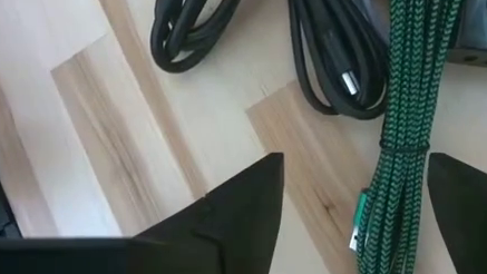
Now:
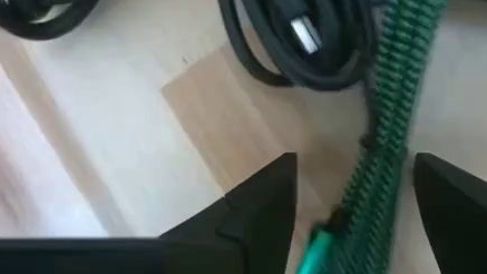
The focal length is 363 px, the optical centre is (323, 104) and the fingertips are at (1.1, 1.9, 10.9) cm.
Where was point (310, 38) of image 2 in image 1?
[353, 85]
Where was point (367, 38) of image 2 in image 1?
[388, 87]
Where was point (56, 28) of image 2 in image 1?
[183, 66]
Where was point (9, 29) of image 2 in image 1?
[160, 66]
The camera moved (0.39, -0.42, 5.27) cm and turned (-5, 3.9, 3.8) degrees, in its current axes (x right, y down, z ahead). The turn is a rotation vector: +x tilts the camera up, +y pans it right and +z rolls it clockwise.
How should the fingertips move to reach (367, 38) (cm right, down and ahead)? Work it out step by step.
In image 1: (388, 87)
Lens distortion: small
With the camera's turn undone = (388, 87) rotated by (5, -3.9, -3.8) degrees = (361, 52)
Disparity in y = 52 − 38 = 14 px
Pixels from centre = 52 − 104 = -52 px
Depth = (focal length × move down − pixels from centre × move ahead) ÷ disparity = (363 × (-0.42) − (-52) × 5.27) ÷ 14 = (-152.46 − (-274.04)) ÷ 14 = 121.58 ÷ 14 = 8.7 cm
Right of the camera = (x − centre x) × depth ÷ focal length = (367 − 323) × 8.7 ÷ 363 = 1.1 cm
Down from the camera = (y − centre y) × depth ÷ focal length = (38 − 104) × 8.7 ÷ 363 = -1.6 cm
Offset = (right, down, depth) − fingertips = (1.1, -1.6, 8.7) − (1.1, 1.9, 10.9) = (0.0, -3.5, -2.2) cm
Would closing now pinch that exact spot? no
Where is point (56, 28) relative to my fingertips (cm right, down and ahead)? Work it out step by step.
In image 1: (183, 66)
Lens distortion: small
With the camera's turn undone = (183, 66) rotated by (5, -3.9, -3.8) degrees = (148, 43)
Disparity in x = 148 − 56 = 92 px
Pixels from centre = 148 − 323 = -175 px
Depth = (focal length × move right − pixels from centre × move ahead) ÷ disparity = (363 × 0.39 − (-175) × 5.27) ÷ 92 = (141.57 − (-922.25)) ÷ 92 = 1063.82 ÷ 92 = 11.6 cm
Right of the camera = (x − centre x) × depth ÷ focal length = (56 − 323) × 11.6 ÷ 363 = -8.5 cm
Down from the camera = (y − centre y) × depth ÷ focal length = (28 − 104) × 11.6 ÷ 363 = -2.4 cm
Offset = (right, down, depth) − fingertips = (-8.5, -2.4, 11.6) − (1.1, 1.9, 10.9) = (-9.6, -4.3, 0.7) cm
Would closing now pinch that exact spot? no
